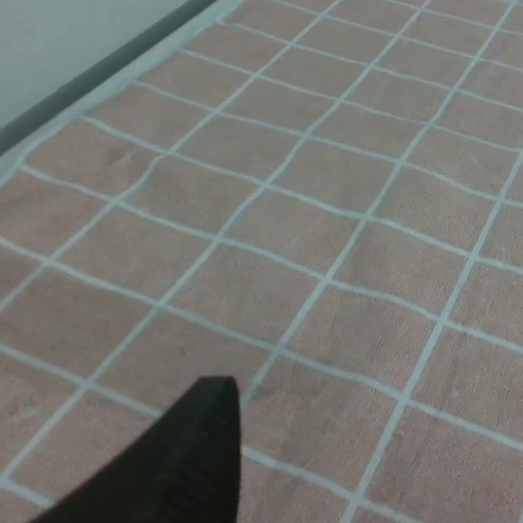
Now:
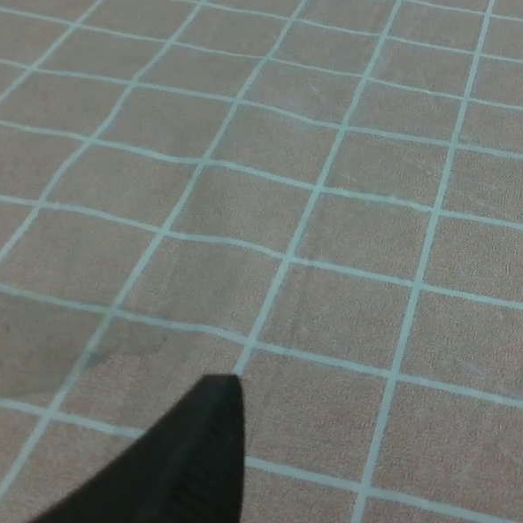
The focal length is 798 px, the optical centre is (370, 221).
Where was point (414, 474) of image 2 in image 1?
out of view
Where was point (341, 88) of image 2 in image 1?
[499, 161]
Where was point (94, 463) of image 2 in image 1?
[254, 494]
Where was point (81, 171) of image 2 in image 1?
[255, 212]
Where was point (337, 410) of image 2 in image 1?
[486, 481]
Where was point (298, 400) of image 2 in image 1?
[448, 464]
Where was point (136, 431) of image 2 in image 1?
[294, 470]
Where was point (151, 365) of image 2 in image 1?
[310, 408]
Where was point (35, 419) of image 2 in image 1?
hidden
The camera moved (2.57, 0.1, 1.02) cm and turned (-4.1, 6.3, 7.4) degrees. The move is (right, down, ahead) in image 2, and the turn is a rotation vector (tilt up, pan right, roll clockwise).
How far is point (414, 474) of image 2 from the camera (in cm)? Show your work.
In image 1: out of view, so can't triangulate
Estimated depth ~ 21.8 cm
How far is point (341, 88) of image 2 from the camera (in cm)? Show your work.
In image 1: (499, 161)
Lens distortion: small
With the camera's turn undone = (499, 161) rotated by (4.1, -6.3, -7.4) degrees = (399, 94)
Parallax in x = 399 - 341 = 58 px
Pixels from centre = 399 - 370 = 29 px
Depth = (focal length * move right - pixels from centre * move ahead) / parallax = (798 * 2.57 - 29 * 1.02) / 58 = (2050.86 - 29.58) / 58 = 2021.28 / 58 = 34.8 cm
